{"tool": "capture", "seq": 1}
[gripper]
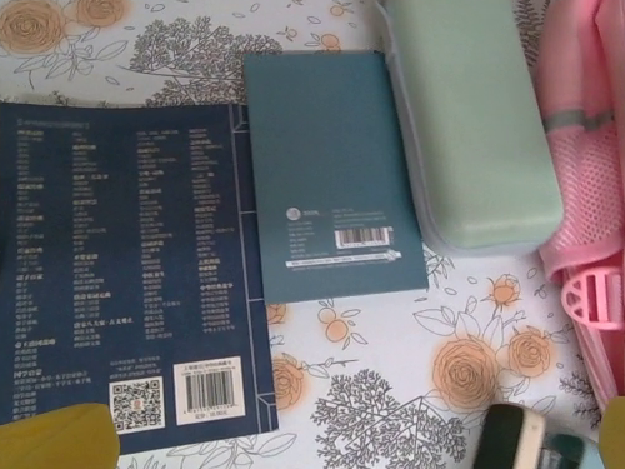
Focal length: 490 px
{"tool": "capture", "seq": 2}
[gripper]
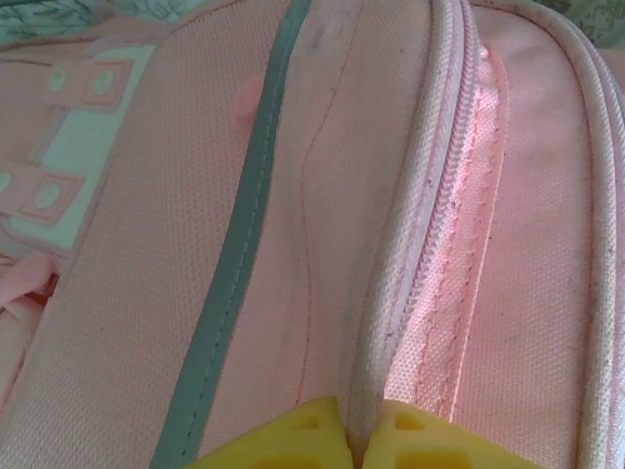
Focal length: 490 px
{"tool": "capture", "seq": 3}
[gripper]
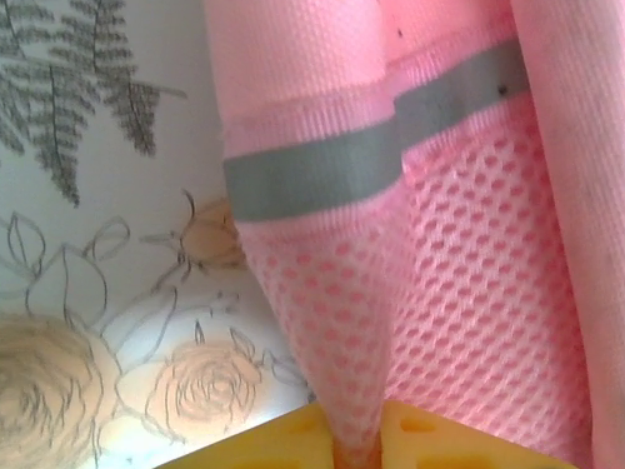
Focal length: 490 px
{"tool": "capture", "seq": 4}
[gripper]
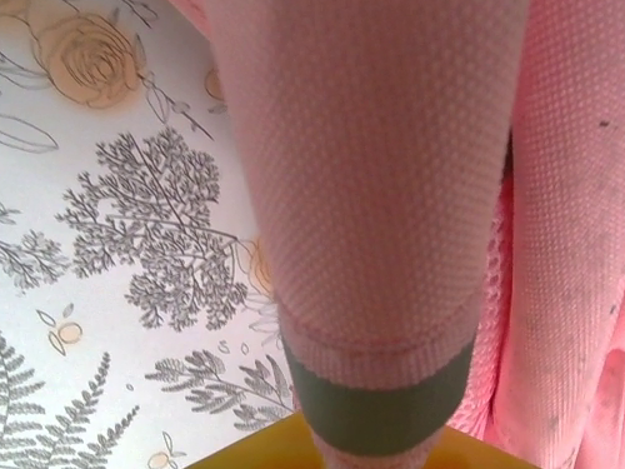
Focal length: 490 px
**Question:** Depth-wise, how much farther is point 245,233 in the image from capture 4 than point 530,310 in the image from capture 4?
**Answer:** 116 mm.

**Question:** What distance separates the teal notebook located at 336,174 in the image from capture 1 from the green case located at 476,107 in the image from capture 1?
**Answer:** 84 mm.

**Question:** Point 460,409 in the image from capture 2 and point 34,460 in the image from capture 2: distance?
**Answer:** 118 mm.

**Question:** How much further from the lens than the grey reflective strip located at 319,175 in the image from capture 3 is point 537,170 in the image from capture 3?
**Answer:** 22 mm.

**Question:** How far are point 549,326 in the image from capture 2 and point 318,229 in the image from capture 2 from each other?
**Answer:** 57 mm.

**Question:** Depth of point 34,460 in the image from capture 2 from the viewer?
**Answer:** 139 mm.

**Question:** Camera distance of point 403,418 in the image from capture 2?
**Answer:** 79 mm.

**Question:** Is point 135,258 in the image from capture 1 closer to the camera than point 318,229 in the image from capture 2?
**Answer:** No.

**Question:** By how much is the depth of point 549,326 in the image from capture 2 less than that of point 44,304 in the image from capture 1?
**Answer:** 143 mm.

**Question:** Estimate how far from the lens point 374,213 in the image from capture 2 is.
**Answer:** 96 mm.

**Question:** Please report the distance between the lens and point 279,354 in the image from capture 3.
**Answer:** 133 mm.

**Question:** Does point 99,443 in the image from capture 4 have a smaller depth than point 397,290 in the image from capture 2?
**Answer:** No.

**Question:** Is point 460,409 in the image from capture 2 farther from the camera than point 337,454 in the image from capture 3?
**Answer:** Yes.

